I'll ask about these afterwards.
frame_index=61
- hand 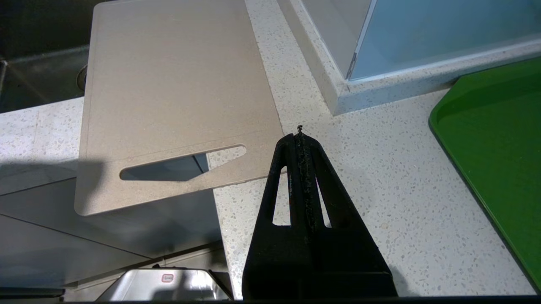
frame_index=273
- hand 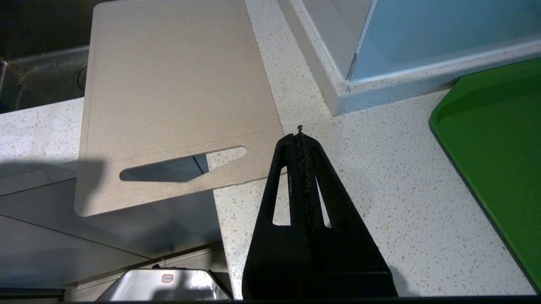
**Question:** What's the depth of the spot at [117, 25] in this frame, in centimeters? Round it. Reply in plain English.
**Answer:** Maybe 41 centimeters.

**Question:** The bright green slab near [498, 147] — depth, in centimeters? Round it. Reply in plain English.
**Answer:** I'd say 32 centimeters.

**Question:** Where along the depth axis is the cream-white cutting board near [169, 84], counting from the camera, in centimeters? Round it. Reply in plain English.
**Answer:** Looks like 37 centimeters.

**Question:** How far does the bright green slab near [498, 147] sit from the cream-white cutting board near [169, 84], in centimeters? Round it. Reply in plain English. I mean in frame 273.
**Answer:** Straight line: 42 centimeters.

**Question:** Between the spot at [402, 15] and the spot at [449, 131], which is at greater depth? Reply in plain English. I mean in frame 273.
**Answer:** It's the spot at [449, 131].

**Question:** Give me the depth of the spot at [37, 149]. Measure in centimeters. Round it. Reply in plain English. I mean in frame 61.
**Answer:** Looks like 32 centimeters.

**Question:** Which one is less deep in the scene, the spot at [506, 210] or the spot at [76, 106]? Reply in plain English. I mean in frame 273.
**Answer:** That would be the spot at [506, 210].

